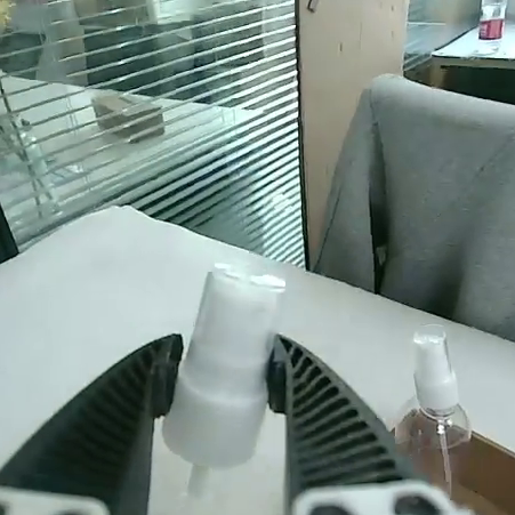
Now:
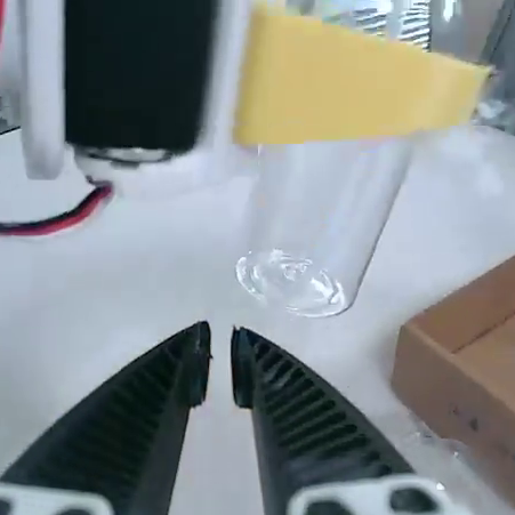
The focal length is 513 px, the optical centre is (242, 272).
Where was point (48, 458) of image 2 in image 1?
on the gripper
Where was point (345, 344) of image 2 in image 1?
out of view
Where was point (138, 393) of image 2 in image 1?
on the gripper
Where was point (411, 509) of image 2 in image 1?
on the gripper
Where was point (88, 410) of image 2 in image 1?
on the gripper
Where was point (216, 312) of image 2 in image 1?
hidden
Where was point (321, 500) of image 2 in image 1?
on the gripper
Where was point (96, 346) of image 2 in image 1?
out of view
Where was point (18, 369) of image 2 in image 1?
out of view
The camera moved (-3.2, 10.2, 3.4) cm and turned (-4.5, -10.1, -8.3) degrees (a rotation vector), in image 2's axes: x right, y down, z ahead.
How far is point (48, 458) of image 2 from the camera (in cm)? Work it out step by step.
Same point in image 1: it moves with the camera, so can't triangulate
Estimated depth ≈ 8.7 cm
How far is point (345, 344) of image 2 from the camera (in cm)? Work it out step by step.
Same point in image 1: out of view, so can't triangulate
Estimated depth ≈ 33.9 cm
